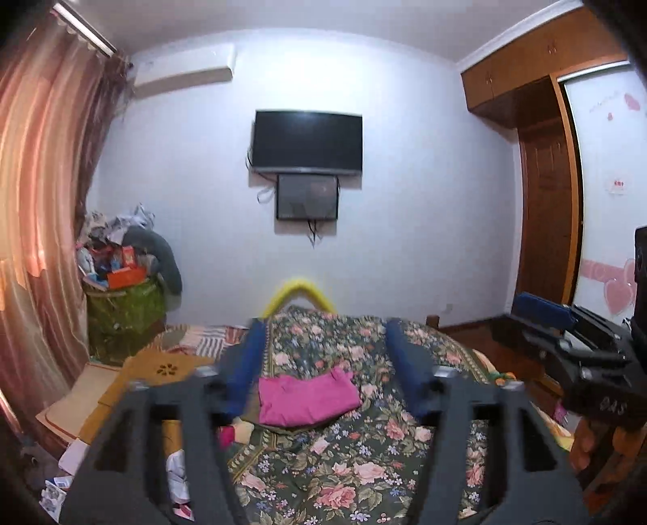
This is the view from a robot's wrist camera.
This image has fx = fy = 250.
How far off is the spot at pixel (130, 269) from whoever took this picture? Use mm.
1125 millimetres
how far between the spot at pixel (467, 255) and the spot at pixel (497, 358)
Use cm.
93.8 centimetres
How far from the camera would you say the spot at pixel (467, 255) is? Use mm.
1941 millimetres
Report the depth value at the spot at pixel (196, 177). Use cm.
148.9 centimetres
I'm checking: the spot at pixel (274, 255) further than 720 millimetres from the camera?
yes
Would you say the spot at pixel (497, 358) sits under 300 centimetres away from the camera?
yes
